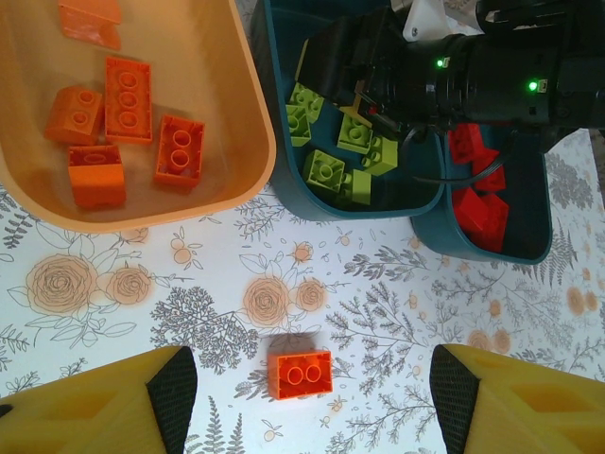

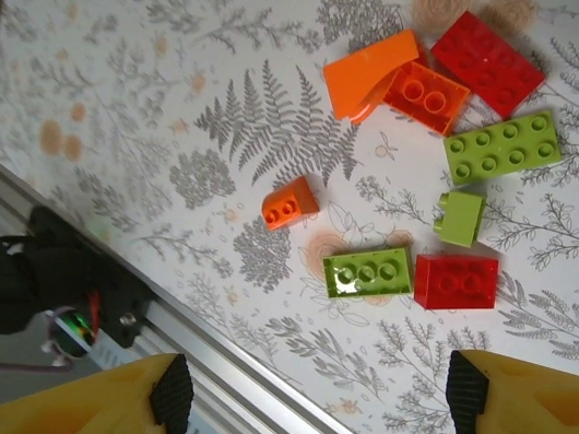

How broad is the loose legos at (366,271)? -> About 3.3 centimeters.
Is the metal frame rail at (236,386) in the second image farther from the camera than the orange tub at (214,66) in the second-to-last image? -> Yes.
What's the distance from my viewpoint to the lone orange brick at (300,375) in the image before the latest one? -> About 28.7 centimeters.
